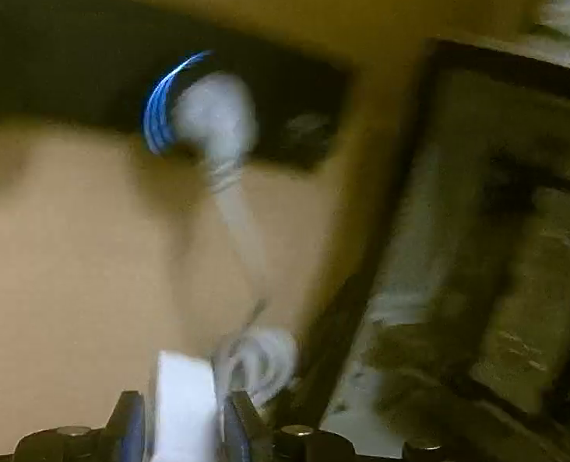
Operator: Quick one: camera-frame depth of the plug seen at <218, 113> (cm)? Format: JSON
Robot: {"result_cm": 29.8}
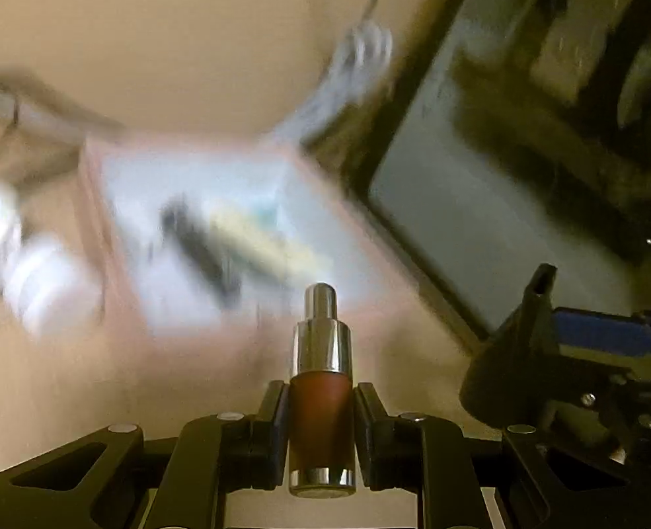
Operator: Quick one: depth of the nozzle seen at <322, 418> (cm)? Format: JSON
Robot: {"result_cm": 12.5}
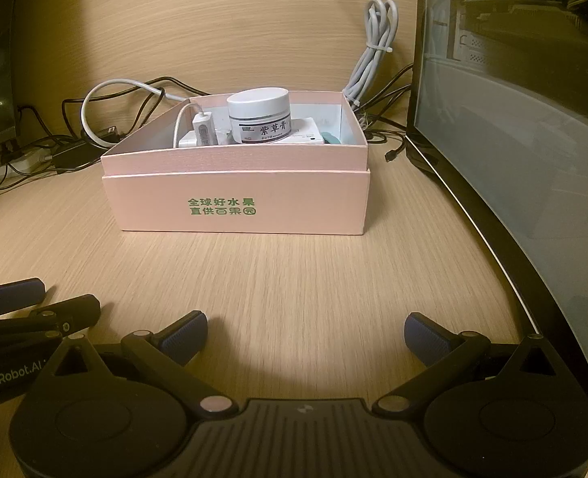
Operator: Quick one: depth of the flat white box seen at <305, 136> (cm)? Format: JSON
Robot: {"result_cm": 25.4}
